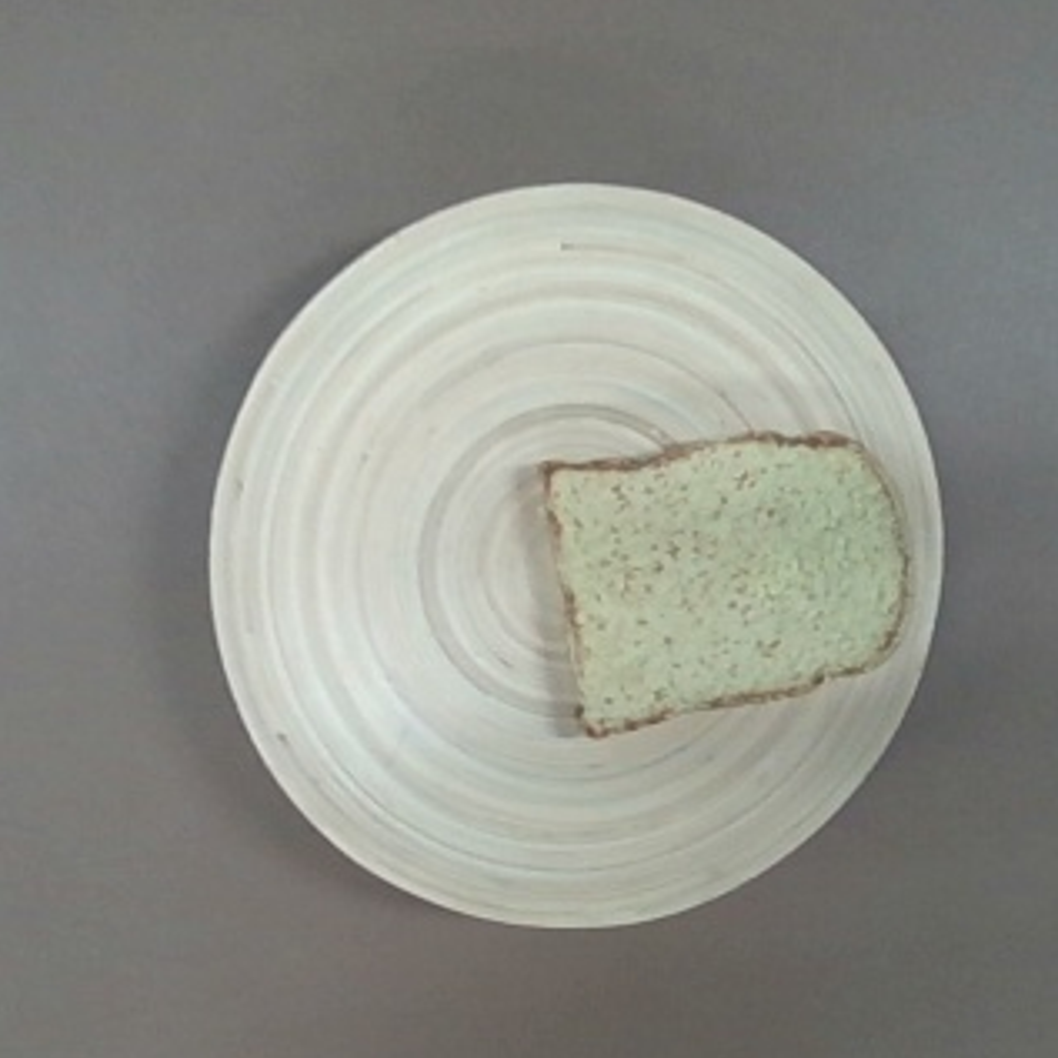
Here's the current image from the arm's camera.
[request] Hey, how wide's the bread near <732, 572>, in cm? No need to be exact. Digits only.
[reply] 14
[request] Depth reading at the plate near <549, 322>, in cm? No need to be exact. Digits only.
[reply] 52
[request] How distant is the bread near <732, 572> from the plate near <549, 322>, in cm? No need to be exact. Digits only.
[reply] 13
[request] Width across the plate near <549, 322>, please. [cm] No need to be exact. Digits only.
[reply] 30
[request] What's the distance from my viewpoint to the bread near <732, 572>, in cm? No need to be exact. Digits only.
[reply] 53
